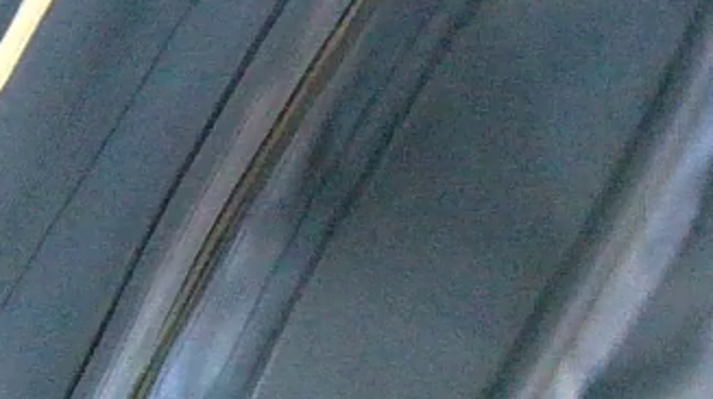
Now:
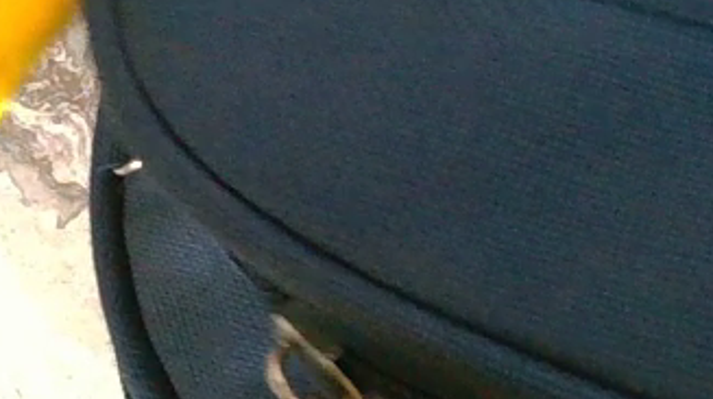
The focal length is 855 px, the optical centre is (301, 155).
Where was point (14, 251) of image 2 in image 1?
out of view
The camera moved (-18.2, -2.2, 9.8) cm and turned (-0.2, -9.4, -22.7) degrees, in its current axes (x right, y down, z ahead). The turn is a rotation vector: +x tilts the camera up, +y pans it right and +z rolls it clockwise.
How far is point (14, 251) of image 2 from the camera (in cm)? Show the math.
Match in image 1: out of view, so can't triangulate
Depth by eye ≈ 28.0 cm
